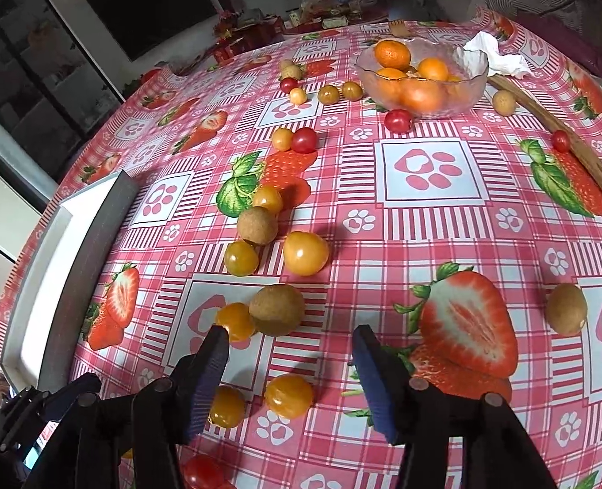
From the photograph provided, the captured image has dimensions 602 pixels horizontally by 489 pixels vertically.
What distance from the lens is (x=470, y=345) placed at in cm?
10.4

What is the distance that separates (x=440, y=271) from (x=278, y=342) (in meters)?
0.093

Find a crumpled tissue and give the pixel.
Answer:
[494, 56]

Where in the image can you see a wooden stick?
(586, 155)

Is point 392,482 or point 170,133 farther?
point 170,133

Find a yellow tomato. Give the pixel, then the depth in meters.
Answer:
[289, 396], 0.103 meters

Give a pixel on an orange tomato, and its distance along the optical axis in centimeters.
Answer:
[234, 322], 13.3 centimeters

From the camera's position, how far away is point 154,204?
9.97 inches

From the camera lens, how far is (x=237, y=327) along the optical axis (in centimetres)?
13.2

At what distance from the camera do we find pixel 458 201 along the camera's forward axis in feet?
0.488

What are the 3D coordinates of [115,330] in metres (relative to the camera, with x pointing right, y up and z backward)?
(-0.153, -0.069, -0.178)

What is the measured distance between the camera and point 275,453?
0.102 meters

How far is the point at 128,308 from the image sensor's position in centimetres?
18.6

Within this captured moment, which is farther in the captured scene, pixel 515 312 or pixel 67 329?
pixel 67 329

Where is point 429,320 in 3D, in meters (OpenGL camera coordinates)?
(0.063, -0.036, -0.118)

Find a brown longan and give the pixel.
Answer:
[276, 310]

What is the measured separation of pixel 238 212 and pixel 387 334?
0.137 m

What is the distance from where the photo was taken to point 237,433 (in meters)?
0.113

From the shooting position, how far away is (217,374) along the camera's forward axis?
9.3 centimetres

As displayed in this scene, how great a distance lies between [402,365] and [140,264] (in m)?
0.219

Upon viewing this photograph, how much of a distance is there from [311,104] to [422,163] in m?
0.153

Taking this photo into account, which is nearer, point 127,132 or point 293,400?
point 293,400
